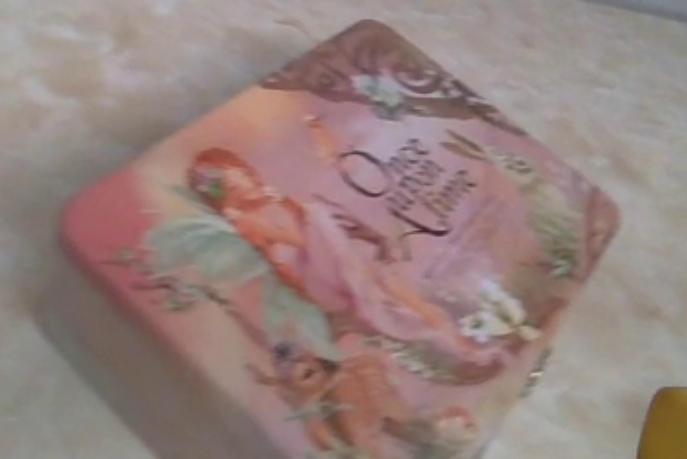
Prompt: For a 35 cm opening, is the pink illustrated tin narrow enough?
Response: Yes

